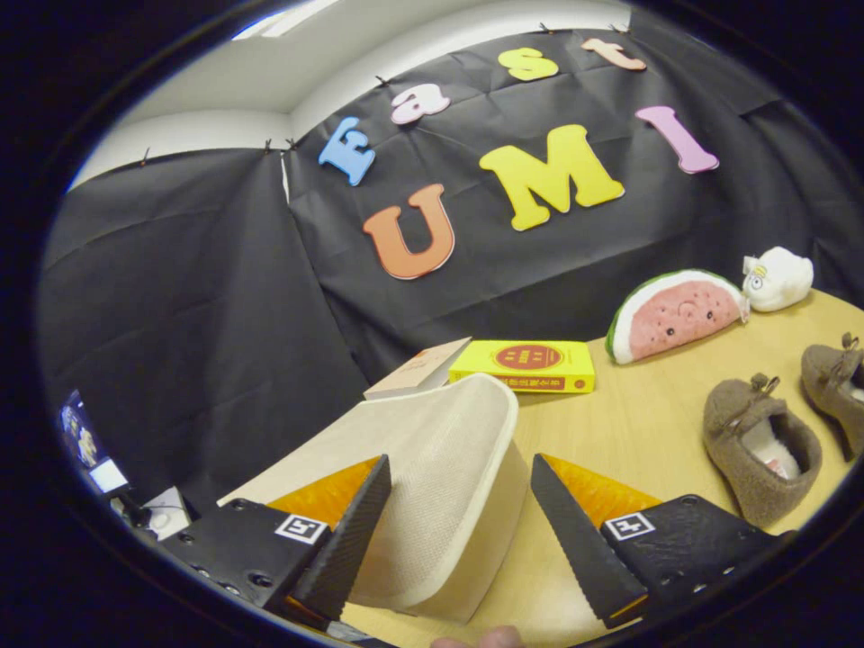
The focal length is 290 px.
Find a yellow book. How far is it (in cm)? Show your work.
Location: (546, 367)
Edge pixels: (451, 365), (593, 367)
Apparent size = √((593 − 451)² + (367 − 365)²) = 142 px
Actual size ≈ 26.6 cm
Distance = focal length × actual size ÷ apparent size = 290 × 26.6 ÷ 142 = 54.3 cm
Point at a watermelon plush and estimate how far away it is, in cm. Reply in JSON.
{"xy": [687, 302], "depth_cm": 41.9}
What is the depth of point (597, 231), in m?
0.720
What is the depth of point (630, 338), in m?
0.481
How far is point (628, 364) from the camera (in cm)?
51.1
